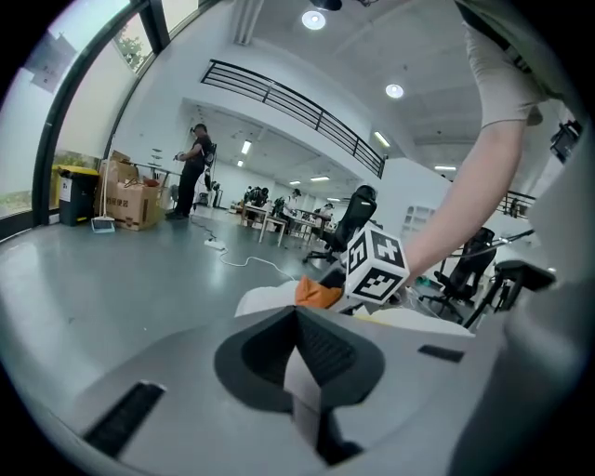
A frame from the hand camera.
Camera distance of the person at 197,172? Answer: 199.3 cm.
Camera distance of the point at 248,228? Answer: 294.8 cm.
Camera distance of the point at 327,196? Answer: 754.6 cm.
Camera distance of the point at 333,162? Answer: 370.2 cm.
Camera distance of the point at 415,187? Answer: 337.6 cm.
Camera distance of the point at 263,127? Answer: 278.6 cm.
